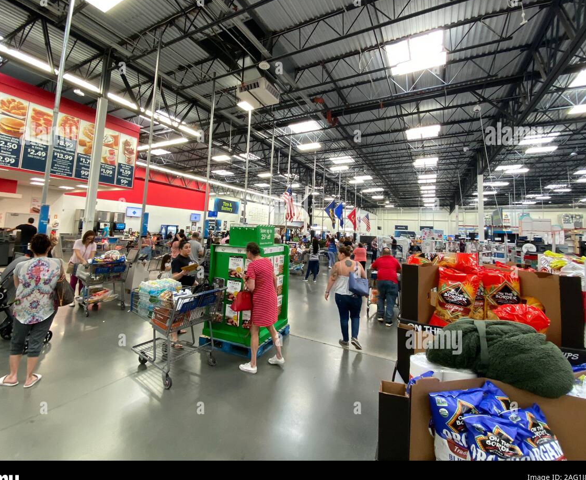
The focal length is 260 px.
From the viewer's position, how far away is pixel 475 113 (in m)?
10.4

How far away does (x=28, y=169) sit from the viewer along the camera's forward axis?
23.9 feet

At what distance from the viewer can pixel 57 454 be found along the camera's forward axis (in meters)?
1.92

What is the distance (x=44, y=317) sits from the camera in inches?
104

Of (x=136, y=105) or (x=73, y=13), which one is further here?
(x=136, y=105)

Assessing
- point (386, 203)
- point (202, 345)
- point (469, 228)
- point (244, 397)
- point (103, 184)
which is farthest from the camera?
point (386, 203)

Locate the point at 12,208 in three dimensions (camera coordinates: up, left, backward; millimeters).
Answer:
(1306, 11626, -10008)

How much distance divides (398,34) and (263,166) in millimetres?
12959

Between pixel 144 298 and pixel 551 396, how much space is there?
3.69m

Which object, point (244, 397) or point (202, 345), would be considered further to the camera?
point (202, 345)

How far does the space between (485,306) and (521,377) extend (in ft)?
3.02

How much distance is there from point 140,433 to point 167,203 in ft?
67.5

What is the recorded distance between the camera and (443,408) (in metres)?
1.34

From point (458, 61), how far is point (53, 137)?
9.48 m

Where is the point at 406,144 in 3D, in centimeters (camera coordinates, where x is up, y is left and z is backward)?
(520, -608, -1411)

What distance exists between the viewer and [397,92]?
8.87 m

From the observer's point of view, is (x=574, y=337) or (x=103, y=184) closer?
(x=574, y=337)

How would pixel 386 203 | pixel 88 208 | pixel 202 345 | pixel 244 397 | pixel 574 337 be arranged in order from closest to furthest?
pixel 574 337
pixel 244 397
pixel 202 345
pixel 88 208
pixel 386 203

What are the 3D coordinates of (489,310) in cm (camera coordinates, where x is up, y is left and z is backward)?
(-57, -159, -224)

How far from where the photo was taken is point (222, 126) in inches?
504

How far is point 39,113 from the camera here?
7481 mm

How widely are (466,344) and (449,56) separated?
860 centimetres

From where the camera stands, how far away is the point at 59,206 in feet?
39.0
